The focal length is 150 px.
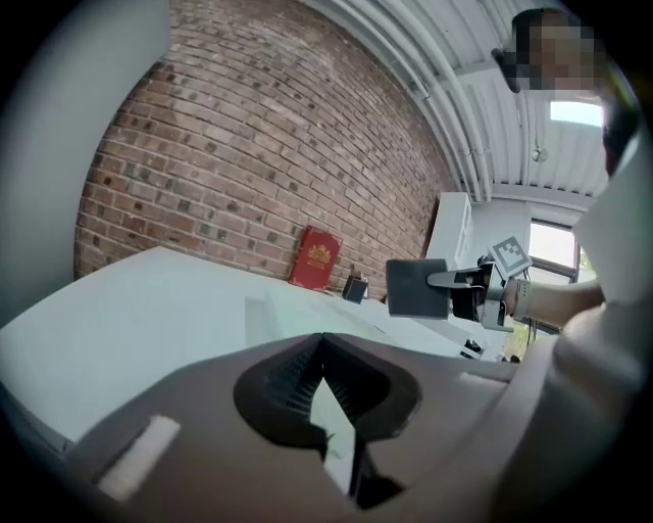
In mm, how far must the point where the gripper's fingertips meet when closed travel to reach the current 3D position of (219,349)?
195

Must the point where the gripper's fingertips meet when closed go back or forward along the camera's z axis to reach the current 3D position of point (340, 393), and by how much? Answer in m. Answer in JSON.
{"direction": "back", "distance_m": 0.026}

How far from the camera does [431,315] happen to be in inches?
9.88

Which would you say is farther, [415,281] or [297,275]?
[297,275]

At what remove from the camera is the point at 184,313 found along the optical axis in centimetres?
21.1

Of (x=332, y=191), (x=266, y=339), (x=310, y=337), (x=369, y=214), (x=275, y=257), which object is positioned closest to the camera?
(x=310, y=337)

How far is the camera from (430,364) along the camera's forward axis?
56 mm

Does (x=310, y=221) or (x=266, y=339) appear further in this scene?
(x=310, y=221)

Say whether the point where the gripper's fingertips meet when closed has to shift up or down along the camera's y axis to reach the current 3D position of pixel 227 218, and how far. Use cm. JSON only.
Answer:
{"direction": "up", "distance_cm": 20.8}

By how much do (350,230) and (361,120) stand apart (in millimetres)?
682

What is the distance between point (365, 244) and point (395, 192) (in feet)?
1.513

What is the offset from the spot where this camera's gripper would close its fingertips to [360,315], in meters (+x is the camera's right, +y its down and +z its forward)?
(0.144, 0.178, 0.490)

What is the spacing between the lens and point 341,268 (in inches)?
34.16

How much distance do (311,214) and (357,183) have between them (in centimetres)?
33.9

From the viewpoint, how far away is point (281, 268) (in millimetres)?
679

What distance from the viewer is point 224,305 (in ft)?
0.985

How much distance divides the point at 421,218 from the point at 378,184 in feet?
2.282

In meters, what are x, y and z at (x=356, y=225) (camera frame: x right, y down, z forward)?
(0.189, -0.193, 0.858)

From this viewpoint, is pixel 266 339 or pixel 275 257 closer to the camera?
pixel 266 339

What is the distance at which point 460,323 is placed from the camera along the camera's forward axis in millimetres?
998

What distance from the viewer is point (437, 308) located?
9.72 inches

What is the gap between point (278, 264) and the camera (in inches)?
26.26

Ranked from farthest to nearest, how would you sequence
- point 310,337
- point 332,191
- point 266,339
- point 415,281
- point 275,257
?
1. point 332,191
2. point 275,257
3. point 415,281
4. point 266,339
5. point 310,337

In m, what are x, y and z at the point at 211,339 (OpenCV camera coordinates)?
(-0.175, 0.127, 0.193)

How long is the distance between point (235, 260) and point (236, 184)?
29.9 centimetres

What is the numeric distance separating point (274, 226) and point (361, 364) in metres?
0.628

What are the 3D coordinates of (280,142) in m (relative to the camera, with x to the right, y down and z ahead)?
(-0.183, -0.490, 0.544)
